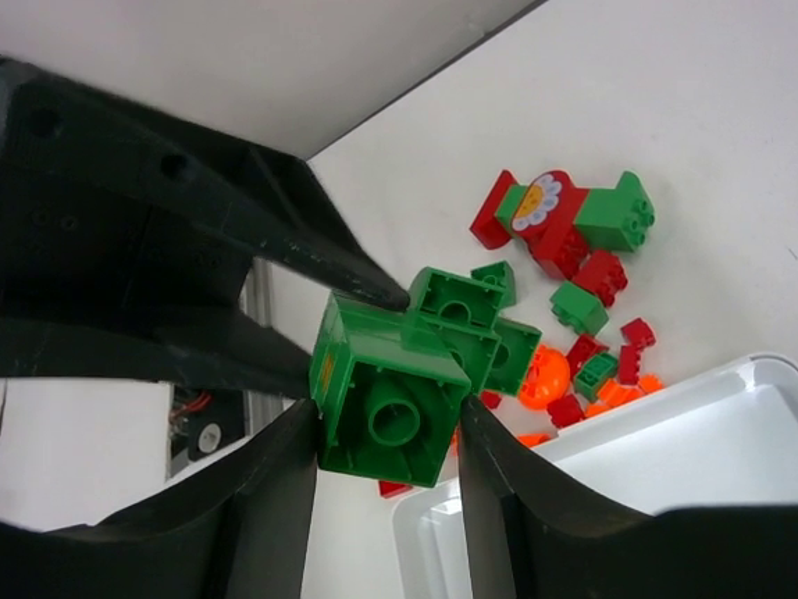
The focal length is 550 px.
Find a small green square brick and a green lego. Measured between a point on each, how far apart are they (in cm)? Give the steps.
Small green square brick: pixel (602, 367), depth ≈ 37.4 cm
Green lego: pixel (615, 218), depth ≈ 37.4 cm
Difference in the image plane ≈ 10.2 cm
Depth difference = 37.4 − 37.4 = 0.0 cm
Distance = √(difference in the image plane² + depth difference²) = √(10.2² + 0.0²) = 10.2 cm
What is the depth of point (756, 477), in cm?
31.0
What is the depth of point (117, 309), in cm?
19.0
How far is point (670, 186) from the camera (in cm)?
42.0
